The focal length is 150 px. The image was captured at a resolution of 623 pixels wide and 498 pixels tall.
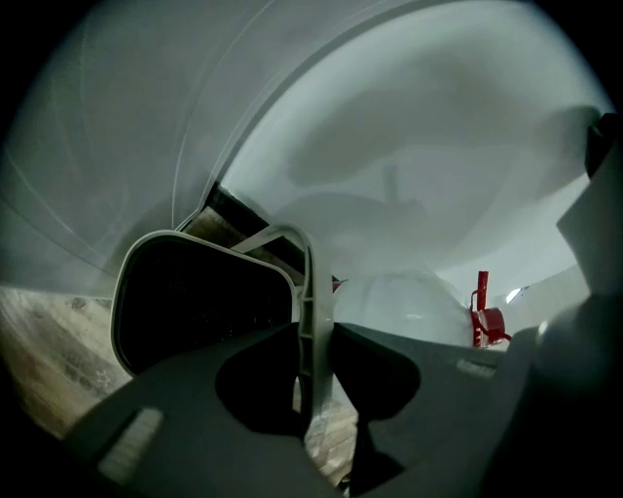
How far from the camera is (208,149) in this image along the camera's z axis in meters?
0.121

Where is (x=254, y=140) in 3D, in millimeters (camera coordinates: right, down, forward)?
(-90, -166, 185)

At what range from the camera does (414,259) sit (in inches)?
13.07

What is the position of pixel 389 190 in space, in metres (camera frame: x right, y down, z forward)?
(0.126, -0.098, 0.217)

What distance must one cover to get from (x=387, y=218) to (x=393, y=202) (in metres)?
0.036

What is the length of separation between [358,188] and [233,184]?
0.233m

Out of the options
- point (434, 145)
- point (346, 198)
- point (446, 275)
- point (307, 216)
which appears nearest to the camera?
point (434, 145)

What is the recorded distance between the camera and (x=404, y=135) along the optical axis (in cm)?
14.9

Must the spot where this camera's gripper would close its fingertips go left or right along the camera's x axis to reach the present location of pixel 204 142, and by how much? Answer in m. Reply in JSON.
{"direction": "left", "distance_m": 0.114}

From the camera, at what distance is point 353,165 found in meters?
0.200

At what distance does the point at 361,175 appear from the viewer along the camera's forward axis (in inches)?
8.22

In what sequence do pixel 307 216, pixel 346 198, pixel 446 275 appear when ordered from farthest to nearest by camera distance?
pixel 446 275 → pixel 307 216 → pixel 346 198

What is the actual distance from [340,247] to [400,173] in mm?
207

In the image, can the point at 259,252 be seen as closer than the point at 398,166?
No

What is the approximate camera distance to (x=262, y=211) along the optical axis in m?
0.297

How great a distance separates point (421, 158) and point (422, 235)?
0.169 metres

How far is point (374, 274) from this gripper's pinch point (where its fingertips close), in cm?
35.4

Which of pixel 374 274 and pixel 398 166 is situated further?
pixel 374 274

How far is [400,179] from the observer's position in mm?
199

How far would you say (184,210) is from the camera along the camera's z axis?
0.627ft

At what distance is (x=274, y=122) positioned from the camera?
0.532 feet

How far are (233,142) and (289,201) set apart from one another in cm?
14.0

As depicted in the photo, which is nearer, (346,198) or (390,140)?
(390,140)

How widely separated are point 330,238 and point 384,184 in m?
0.164

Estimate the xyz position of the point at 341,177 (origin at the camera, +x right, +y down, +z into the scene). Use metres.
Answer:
(0.043, -0.114, 0.217)

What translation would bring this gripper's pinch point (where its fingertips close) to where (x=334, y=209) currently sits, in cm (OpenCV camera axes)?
(3.1, -12.8, 15.8)
